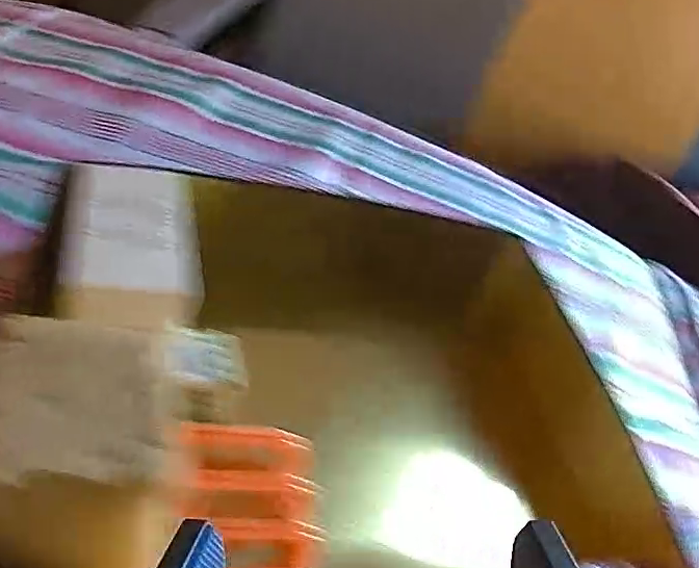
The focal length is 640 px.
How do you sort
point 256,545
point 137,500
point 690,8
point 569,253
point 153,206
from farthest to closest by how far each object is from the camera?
point 690,8, point 569,253, point 153,206, point 256,545, point 137,500

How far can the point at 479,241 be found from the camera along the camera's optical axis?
38.1 cm

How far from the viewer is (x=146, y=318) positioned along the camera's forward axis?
243 millimetres

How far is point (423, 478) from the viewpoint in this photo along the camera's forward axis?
0.952 ft

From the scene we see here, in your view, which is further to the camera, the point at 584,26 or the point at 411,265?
the point at 584,26

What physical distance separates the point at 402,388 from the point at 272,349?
7.1 cm

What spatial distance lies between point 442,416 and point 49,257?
20.7cm

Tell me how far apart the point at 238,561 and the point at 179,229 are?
0.15 metres

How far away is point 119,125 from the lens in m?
0.42

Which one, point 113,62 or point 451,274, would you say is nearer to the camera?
point 451,274

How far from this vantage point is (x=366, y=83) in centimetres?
102.9

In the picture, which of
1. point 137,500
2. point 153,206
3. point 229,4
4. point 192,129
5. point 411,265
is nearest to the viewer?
point 137,500

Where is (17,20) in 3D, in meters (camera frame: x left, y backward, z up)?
(0.302, -0.497, 0.250)

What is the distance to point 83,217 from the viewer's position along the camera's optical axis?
0.26 metres

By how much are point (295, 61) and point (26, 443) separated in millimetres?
975

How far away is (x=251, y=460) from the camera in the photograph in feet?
0.78

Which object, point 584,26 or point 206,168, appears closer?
point 206,168

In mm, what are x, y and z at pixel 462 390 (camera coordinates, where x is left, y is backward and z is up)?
(-62, -344, -58)

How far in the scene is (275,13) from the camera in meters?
1.00

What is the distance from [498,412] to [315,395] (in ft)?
0.35

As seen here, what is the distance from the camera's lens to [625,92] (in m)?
0.98

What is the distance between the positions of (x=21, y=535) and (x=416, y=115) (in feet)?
3.23

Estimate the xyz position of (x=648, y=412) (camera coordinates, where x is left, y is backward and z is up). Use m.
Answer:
(-0.202, -0.392, -0.083)
